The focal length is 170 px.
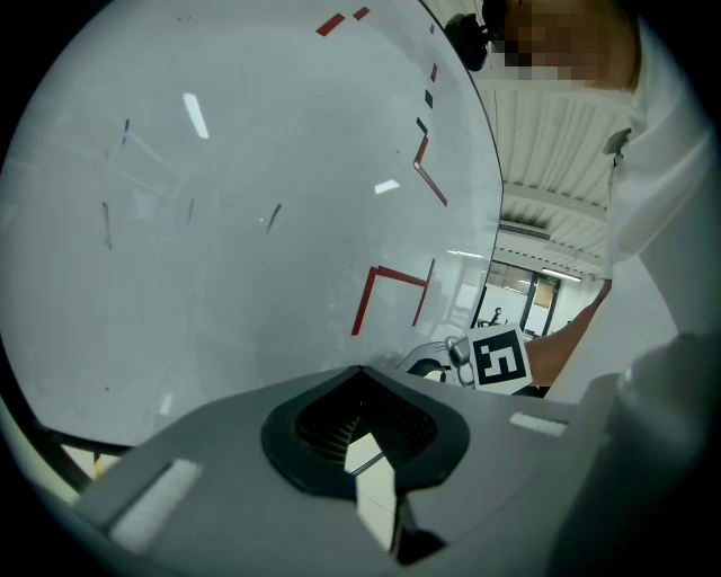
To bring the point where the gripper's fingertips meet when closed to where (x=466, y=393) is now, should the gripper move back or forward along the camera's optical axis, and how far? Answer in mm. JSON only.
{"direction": "back", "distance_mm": 49}

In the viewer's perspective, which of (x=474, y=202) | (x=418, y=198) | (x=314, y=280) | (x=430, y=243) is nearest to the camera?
(x=314, y=280)

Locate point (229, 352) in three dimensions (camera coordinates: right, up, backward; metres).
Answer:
(-0.099, -0.049, -0.102)

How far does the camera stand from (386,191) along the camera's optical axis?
0.17 metres

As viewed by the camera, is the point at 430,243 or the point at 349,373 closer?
the point at 349,373

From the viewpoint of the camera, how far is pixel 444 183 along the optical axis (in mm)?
244

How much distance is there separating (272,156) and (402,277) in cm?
19.5

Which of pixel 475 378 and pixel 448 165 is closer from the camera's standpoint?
pixel 475 378

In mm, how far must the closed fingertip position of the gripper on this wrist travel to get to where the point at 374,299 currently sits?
97

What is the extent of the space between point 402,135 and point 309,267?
0.609 ft

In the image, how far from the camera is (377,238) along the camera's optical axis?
0.18 meters

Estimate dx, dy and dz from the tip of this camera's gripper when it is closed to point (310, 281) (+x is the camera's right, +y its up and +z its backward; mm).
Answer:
(-51, 58, -27)

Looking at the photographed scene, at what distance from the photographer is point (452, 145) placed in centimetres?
23.6

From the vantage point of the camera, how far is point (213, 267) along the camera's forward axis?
8.6 centimetres

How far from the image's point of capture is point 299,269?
0.417ft

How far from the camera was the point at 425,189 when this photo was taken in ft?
0.69

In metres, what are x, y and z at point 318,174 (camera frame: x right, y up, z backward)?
(-0.034, 0.086, -0.114)

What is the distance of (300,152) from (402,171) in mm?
123

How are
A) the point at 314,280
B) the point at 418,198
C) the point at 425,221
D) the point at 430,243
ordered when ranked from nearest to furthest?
the point at 314,280 → the point at 418,198 → the point at 425,221 → the point at 430,243

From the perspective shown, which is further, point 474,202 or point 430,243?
point 474,202

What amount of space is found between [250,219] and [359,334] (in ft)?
0.53

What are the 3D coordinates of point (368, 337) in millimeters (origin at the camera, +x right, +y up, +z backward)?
(8, -65, -211)

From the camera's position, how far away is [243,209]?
89 millimetres

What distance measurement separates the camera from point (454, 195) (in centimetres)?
27.8

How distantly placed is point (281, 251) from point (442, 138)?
11.99 inches

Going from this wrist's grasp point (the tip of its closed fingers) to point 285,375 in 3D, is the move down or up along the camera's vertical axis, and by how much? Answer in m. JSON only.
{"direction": "down", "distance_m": 0.031}
